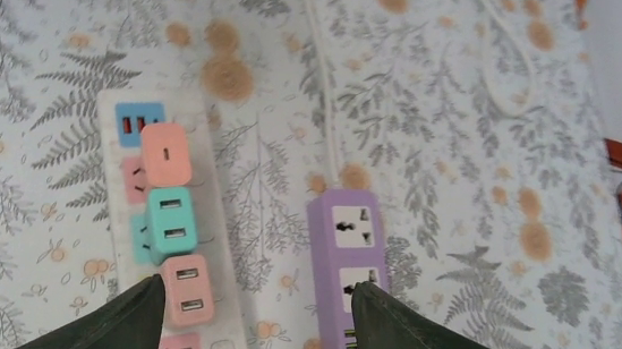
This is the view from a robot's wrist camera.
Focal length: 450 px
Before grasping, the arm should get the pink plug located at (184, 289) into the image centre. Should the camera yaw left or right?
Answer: Left
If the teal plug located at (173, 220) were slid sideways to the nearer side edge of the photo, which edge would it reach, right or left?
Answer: Left
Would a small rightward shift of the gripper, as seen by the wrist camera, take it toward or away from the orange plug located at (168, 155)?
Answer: Away from
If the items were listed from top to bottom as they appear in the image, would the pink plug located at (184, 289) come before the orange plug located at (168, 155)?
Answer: No
